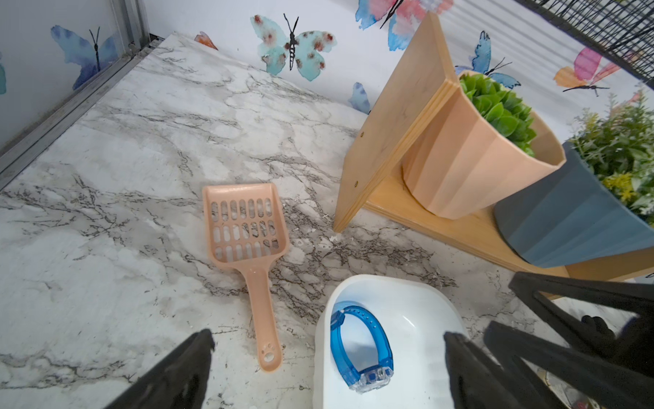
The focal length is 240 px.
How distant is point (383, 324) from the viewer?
0.294m

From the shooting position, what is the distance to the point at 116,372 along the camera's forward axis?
19.8 centimetres

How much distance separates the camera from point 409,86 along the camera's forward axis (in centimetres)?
24.3

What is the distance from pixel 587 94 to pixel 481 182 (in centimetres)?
47.8

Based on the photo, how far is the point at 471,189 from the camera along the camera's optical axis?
262 mm

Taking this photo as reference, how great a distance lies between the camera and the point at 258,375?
0.756 ft

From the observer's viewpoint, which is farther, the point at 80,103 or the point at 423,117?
the point at 80,103

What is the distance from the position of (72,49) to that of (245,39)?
0.819ft

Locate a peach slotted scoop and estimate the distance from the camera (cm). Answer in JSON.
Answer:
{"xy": [245, 225], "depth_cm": 30.3}

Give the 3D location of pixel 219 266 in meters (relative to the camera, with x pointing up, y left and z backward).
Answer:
(-0.062, 0.113, -0.256)

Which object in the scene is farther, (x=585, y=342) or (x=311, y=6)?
(x=311, y=6)

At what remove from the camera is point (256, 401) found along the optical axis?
0.220m

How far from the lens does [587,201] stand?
0.261 m

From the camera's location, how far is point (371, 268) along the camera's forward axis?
33.7 cm

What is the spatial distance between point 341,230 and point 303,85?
1.077ft

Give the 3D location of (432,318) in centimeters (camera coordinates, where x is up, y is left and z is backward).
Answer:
(-12.7, -12.5, -29.0)

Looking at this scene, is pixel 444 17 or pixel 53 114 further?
pixel 444 17

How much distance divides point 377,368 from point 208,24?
0.557m
